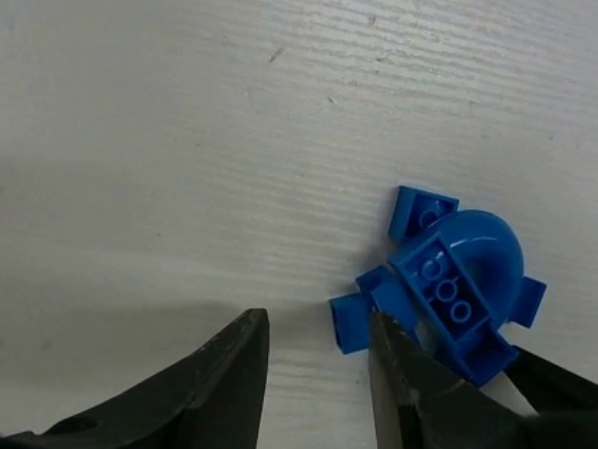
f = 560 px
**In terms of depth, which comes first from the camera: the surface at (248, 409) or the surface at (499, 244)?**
surface at (248, 409)

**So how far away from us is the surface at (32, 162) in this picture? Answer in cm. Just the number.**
14.8

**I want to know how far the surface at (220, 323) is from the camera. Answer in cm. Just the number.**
16.4

